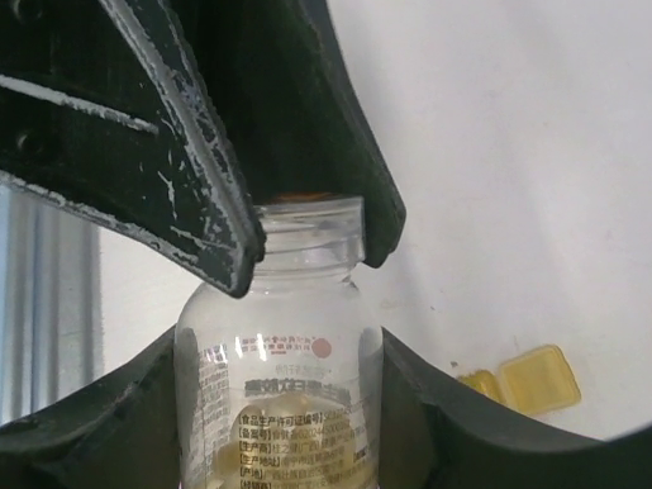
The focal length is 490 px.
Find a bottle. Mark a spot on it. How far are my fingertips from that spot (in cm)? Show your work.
Where the fingertips would meet: at (280, 334), depth: about 14.9 cm
Bottle: at (279, 364), depth: about 9.8 cm
Ahead = object depth - fingertip depth = 9.8 - 14.9 = -5.1 cm
Right of the fingertips: about 0.0 cm
Down from the fingertips: about 0.0 cm
Total distance = sqrt(ahead^2 + right^2 + down^2) = sqrt((-5.1)^2 + 0.0^2 + 0.0^2) = 5.1 cm
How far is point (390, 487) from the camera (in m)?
0.11
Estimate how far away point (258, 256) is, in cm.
8.8
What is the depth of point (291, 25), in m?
0.13
